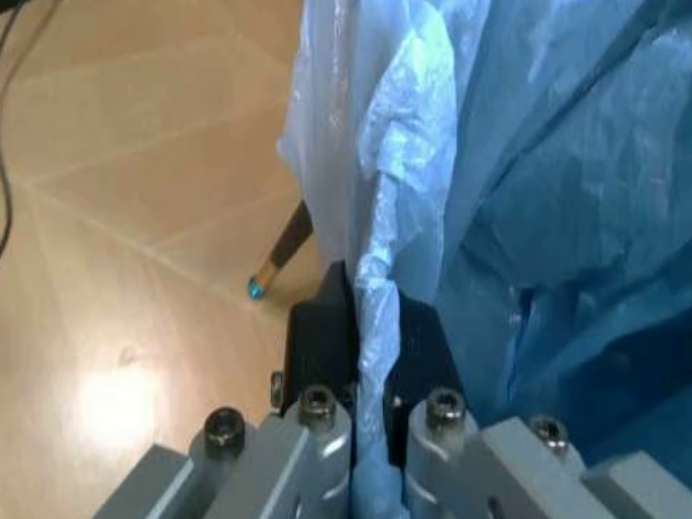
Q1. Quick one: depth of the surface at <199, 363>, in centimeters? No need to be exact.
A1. 74 cm.

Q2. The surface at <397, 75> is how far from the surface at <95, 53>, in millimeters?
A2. 869 mm.

